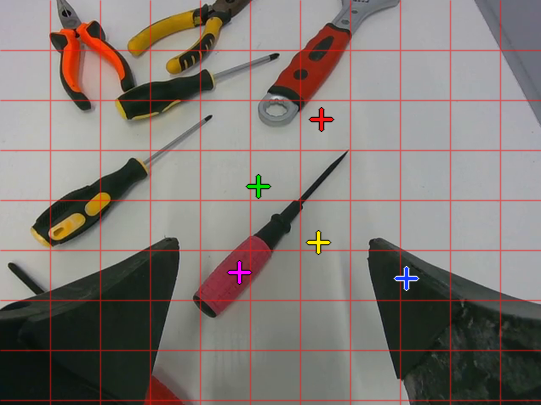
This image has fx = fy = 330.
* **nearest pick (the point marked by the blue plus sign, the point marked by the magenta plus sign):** the point marked by the blue plus sign
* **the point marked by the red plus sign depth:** 0.287 m
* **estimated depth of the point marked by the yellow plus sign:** 0.232 m
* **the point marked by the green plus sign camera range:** 0.254 m
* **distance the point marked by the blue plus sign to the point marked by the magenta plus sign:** 0.117 m
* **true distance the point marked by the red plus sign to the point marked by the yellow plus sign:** 0.114 m
